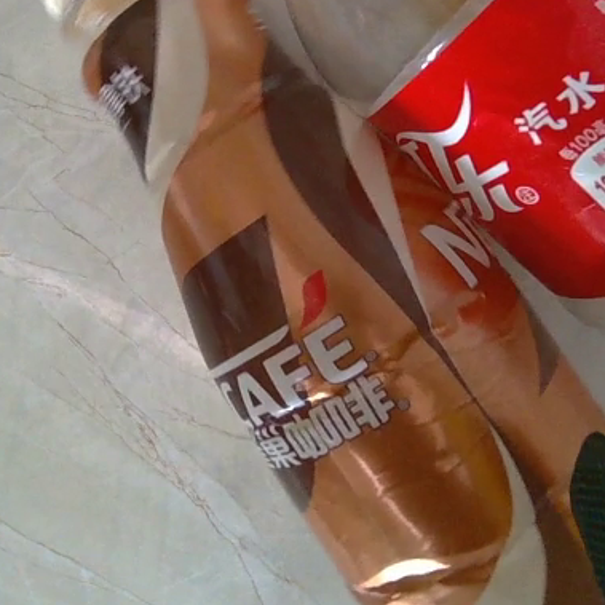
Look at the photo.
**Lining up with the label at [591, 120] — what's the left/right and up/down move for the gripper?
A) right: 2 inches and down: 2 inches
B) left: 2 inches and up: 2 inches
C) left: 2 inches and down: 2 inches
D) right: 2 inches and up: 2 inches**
D

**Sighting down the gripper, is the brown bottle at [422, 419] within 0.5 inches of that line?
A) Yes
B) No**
B

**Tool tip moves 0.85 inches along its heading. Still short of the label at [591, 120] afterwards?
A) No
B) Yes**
A

